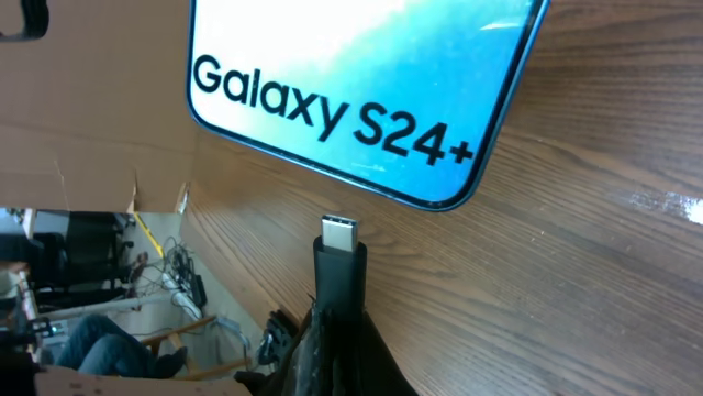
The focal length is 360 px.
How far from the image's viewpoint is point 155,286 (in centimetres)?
275.4

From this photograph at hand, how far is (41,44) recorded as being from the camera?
21.86 inches

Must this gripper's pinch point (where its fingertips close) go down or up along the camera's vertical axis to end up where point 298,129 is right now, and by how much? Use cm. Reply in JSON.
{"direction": "up", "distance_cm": 5.0}

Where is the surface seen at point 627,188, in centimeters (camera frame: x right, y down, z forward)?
(23.2, -0.7, 29.3)

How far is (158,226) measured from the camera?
9.514 ft

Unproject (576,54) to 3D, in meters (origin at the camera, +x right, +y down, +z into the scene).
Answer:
(0.209, -0.130, 0.324)

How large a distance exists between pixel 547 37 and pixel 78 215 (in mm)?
3837

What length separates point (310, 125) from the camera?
0.252ft

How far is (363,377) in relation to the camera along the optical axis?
0.061 meters

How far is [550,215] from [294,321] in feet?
1.293

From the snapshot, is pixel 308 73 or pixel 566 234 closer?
pixel 308 73

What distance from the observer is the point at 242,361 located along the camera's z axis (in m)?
1.995

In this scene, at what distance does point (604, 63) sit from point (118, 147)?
0.770m

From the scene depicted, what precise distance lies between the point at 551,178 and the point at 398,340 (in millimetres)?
251

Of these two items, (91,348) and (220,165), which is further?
(91,348)

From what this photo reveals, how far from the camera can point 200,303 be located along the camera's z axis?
7.578 ft

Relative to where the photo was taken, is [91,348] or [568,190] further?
[91,348]

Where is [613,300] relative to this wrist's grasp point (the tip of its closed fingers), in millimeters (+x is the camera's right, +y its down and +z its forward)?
(222, 52, 201)

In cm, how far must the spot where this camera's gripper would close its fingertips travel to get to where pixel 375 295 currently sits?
37.5

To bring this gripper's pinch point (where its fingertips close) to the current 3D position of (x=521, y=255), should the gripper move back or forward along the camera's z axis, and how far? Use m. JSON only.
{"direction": "forward", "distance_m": 0.250}

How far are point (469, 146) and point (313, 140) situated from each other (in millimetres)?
32

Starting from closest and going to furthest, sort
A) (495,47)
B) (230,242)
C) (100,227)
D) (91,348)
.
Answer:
(495,47), (230,242), (91,348), (100,227)

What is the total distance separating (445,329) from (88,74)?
69.7 cm

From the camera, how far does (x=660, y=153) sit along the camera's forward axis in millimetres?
281

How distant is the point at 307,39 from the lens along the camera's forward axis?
72mm

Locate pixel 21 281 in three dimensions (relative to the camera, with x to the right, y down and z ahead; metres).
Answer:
(-1.958, 0.505, 2.115)

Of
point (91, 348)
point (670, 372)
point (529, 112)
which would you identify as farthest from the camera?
point (91, 348)
